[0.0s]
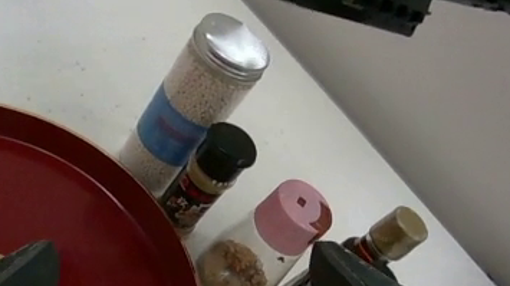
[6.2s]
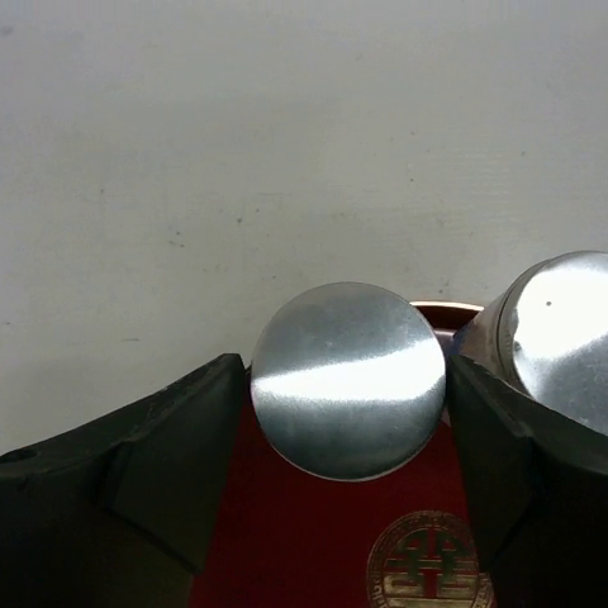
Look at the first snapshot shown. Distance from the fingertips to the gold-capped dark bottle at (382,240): 25.7 centimeters.
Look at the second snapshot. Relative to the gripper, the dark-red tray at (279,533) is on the left.
